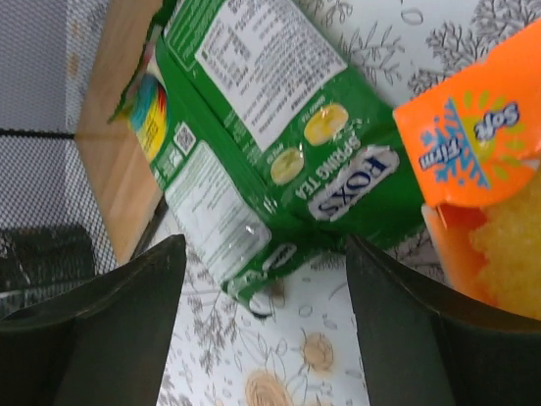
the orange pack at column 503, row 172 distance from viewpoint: 8.4 centimeters
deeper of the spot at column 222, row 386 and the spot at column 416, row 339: the spot at column 222, row 386
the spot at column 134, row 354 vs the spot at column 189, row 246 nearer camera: the spot at column 134, row 354
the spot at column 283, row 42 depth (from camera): 14.7 centimeters
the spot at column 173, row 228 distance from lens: 27.4 centimeters
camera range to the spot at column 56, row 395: 6.2 centimeters
